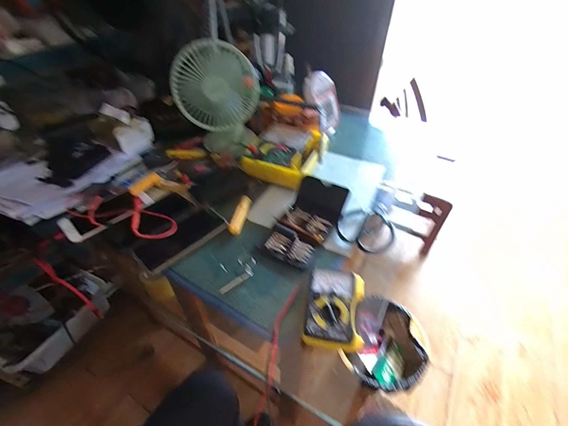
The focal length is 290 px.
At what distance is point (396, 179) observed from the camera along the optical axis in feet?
4.43

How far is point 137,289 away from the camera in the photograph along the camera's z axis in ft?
3.50

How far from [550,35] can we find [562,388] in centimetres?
173.8

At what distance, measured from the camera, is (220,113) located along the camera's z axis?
2.102 feet

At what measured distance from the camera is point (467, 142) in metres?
1.73

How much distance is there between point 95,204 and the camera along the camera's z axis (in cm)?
58.9

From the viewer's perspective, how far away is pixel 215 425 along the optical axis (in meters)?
0.51

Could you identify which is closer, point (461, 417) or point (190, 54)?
point (190, 54)

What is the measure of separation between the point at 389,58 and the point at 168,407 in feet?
5.23

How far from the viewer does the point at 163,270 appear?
0.48 m

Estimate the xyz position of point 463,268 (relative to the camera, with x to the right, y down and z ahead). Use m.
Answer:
(0.783, 0.243, 1.270)

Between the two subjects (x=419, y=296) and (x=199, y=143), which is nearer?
(x=199, y=143)

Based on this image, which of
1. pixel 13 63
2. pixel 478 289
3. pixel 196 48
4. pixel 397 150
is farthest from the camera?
pixel 397 150

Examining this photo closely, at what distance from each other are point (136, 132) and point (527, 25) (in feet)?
6.80

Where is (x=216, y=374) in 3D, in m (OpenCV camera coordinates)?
(-0.126, 0.303, 0.543)

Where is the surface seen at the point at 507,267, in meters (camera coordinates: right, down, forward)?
(0.927, 0.226, 1.205)

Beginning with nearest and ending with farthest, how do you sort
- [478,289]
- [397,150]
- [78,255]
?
[78,255] → [478,289] → [397,150]

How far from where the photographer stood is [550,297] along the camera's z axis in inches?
44.73

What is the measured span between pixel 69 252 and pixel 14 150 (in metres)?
0.36

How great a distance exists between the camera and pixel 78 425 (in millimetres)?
895

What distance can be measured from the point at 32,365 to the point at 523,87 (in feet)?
8.22

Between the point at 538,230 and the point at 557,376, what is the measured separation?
0.79 metres

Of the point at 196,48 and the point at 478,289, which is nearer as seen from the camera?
the point at 196,48
